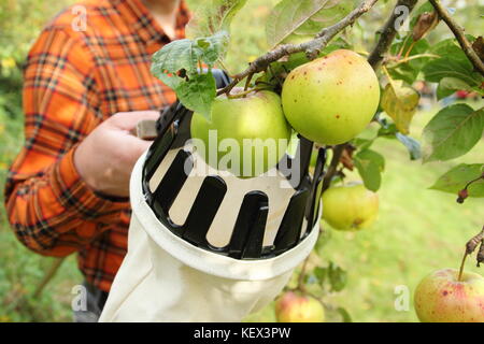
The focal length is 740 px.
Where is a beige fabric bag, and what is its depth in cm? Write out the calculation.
Position in the image: (190, 275)
Edge pixels: (119, 269), (285, 284)
Apparent size = sqrt((285 - 119)^2 + (284 - 269)^2) = 167 px
Physical size: about 14.5 cm
Distance from the camera = focal length * physical size / apparent size = 740 * 14.5 / 167 = 64.3 cm
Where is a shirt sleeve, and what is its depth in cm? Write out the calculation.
Position in the image: (53, 148)
Edge pixels: (55, 254), (57, 28)
Apparent size = sqrt((57 - 55)^2 + (254 - 28)^2) = 226 px
Physical size: about 31.7 cm
Distance from the camera = focal length * physical size / apparent size = 740 * 31.7 / 226 = 103.8 cm
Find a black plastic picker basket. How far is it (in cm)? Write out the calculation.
Position in the image: (230, 195)
Edge pixels: (144, 165), (316, 225)
Apparent size = sqrt((316 - 144)^2 + (225 - 165)^2) = 182 px
Physical size: about 15.8 cm
Distance from the camera = focal length * physical size / apparent size = 740 * 15.8 / 182 = 64.2 cm
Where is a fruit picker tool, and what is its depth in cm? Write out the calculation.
Position in the image: (211, 229)
Edge pixels: (101, 315), (323, 149)
Apparent size = sqrt((323 - 101)^2 + (315 - 149)^2) = 277 px
Physical size: about 24.1 cm
Distance from the camera = focal length * physical size / apparent size = 740 * 24.1 / 277 = 64.4 cm
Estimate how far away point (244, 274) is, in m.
0.619
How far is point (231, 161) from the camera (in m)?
0.555
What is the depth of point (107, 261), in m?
1.101
